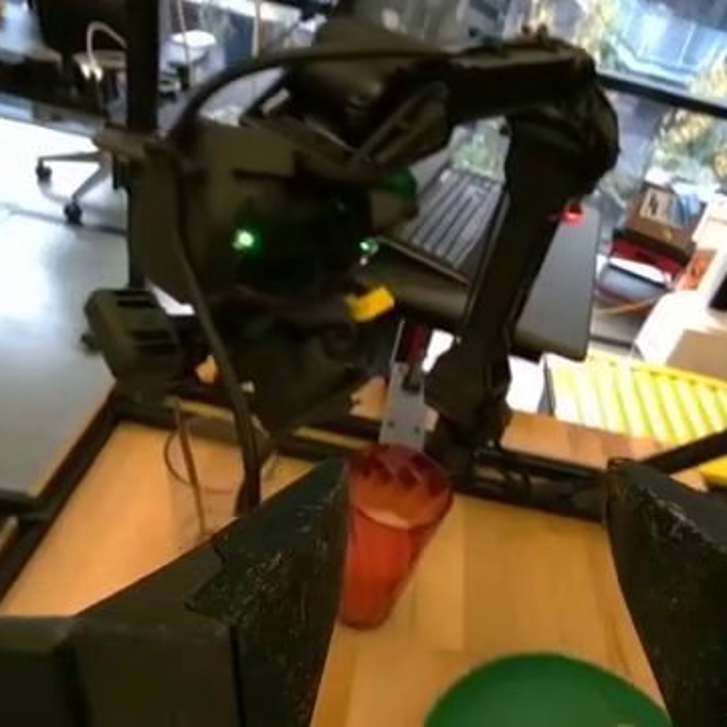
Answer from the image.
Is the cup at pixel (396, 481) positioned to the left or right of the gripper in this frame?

left

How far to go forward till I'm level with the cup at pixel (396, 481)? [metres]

0.361 meters

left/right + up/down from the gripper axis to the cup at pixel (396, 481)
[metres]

0.025 meters to the left, 0.204 meters down

